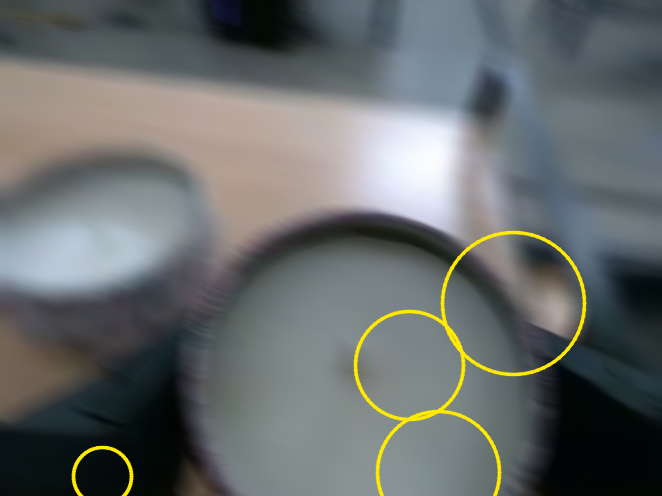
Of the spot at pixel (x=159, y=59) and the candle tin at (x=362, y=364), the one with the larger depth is the spot at pixel (x=159, y=59).
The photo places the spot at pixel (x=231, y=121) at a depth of 22 centimetres.
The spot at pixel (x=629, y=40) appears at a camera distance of 272 centimetres.
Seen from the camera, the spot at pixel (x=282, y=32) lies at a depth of 222 centimetres.
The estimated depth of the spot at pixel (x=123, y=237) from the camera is 12 centimetres.
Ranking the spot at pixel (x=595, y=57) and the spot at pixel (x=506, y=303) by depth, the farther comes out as the spot at pixel (x=595, y=57).
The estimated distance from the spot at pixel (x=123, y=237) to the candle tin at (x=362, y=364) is 8 centimetres.
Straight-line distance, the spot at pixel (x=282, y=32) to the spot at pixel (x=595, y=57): 176 centimetres.
